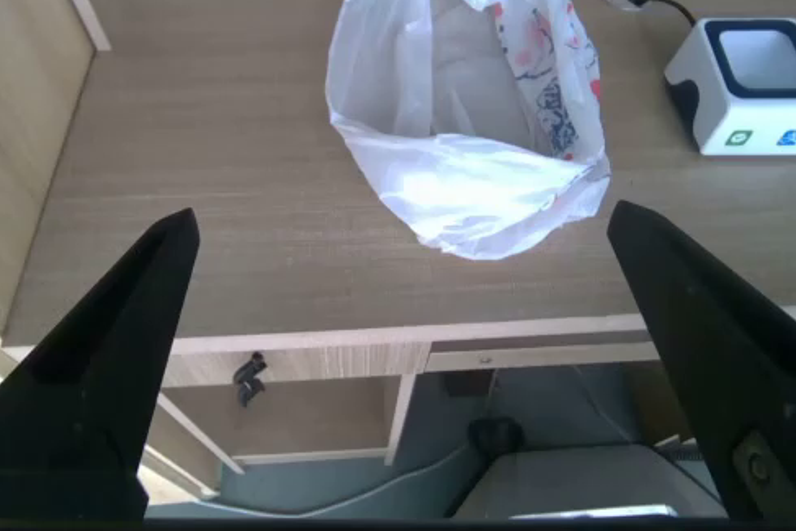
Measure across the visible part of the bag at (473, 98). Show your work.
Real size ≈ 22.3 cm
Edge pixels: (331, 113), (599, 85)
Apparent size = sqrt((599 - 331)^2 + (113 - 85)^2) = 269 px
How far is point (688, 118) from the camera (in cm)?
49.0
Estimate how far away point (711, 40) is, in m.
0.468
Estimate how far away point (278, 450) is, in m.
0.924
